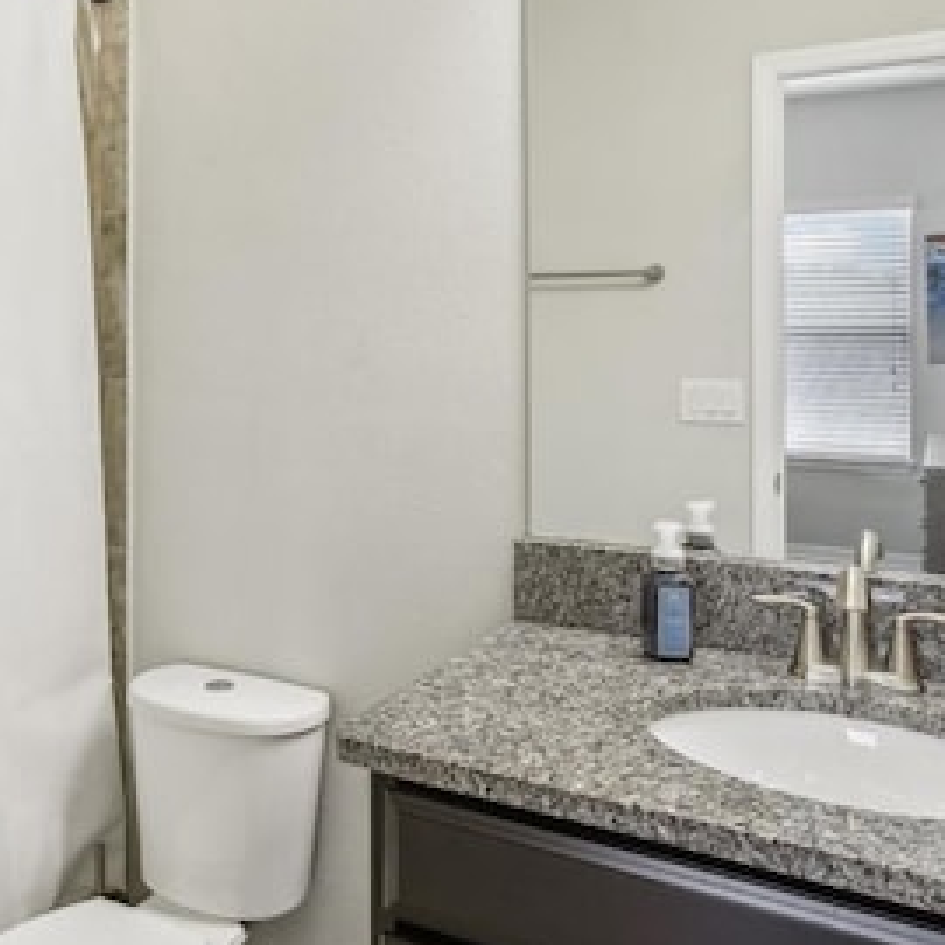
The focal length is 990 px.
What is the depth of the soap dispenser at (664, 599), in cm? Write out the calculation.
Edges: (667, 518), (667, 663)
Actual span ~ 19.1 cm
Span in pixels = 663 - 518 = 145 px
Distance = focal length * actual span / span in pixels = 990 * 19.1 / 145 = 130.4 cm
